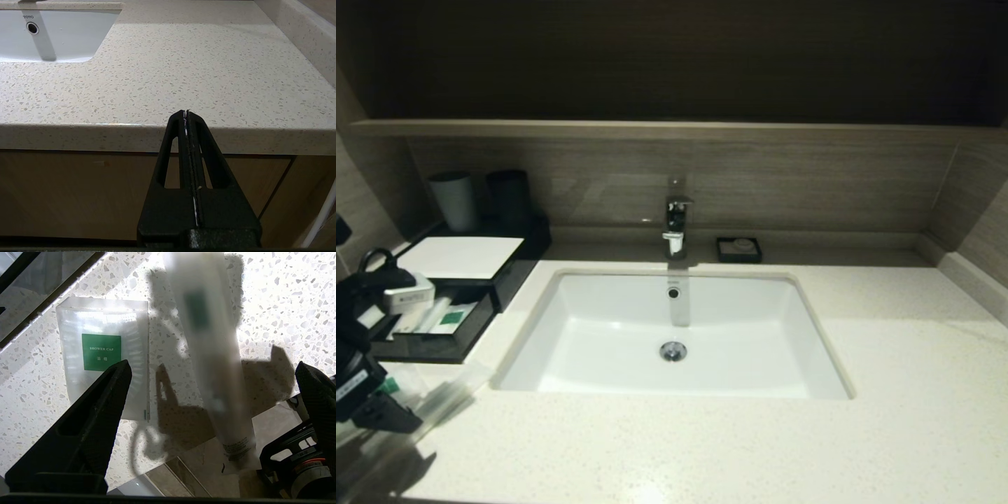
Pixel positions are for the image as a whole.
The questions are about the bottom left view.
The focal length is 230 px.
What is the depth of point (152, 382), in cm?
19.0
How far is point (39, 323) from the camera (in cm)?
17.8
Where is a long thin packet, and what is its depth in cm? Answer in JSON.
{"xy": [212, 367], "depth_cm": 17.2}
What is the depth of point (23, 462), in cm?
7.2
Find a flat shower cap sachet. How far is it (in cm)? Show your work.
Pixel: (102, 353)
Opposite edges: (63, 359), (147, 358)
Apparent span = √((147 - 63)² + (359 - 358)²) = 84 px
Physical span ≈ 6.5 cm
Distance from the camera = focal length · physical span / apparent span = 230 · 6.5 / 84 = 17.8 cm
